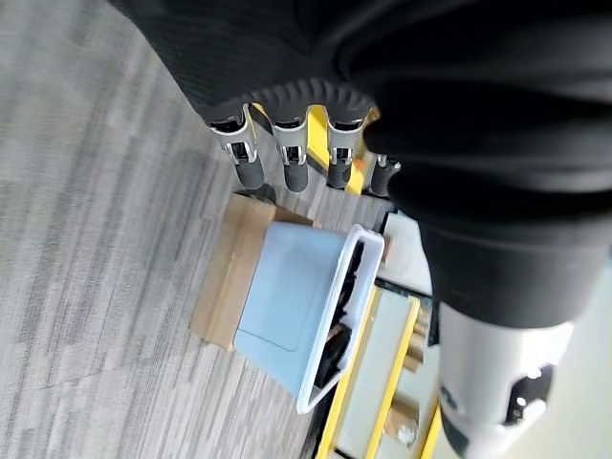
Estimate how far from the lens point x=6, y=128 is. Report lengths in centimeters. Roughly 37.6 centimeters from the viewpoint.
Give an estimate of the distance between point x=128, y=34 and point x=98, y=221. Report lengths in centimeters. Around 29.6 centimeters, point to point.
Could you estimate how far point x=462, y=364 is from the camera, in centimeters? Around 7.0 centimeters.
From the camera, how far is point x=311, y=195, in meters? It's about 1.156 meters away.
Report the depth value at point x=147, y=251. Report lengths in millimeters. Approximately 608 millimeters.
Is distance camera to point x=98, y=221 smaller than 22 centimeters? Nope.
